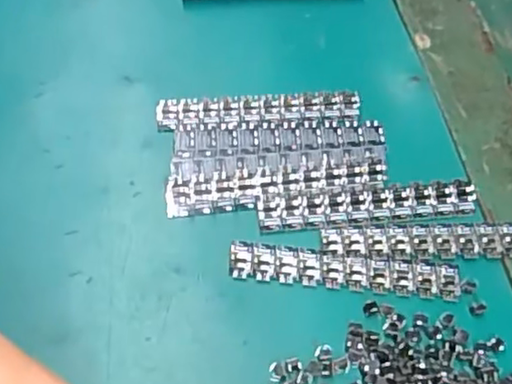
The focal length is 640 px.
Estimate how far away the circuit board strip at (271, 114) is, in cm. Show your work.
Opposite edges: (155, 116), (361, 106)
Real size ≈ 11.0 cm
Apparent size = √((361 - 155)² + (116 - 106)²) = 206 px
Depth = focal length · real size / apparent size = 640 · 11.0 / 206 = 34.2 cm
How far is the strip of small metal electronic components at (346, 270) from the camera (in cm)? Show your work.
Opposite edges: (228, 258), (462, 286)
Real size ≈ 11.2 cm
Apparent size = √((462 - 228)² + (286 - 258)²) = 236 px
Depth = focal length · real size / apparent size = 640 · 11.2 / 236 = 30.4 cm
